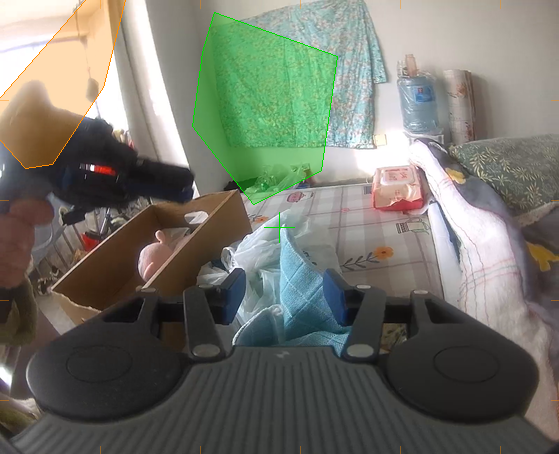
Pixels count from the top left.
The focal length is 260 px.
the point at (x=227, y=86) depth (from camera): 6.8 feet
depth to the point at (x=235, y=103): 6.9 feet
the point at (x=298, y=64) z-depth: 6.0 feet
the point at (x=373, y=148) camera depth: 6.5 feet
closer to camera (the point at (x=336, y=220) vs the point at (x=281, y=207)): The point at (x=336, y=220)
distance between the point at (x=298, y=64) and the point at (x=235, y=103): 2.1 feet
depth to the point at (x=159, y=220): 2.2 feet
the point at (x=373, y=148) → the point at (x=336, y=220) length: 5.2 feet
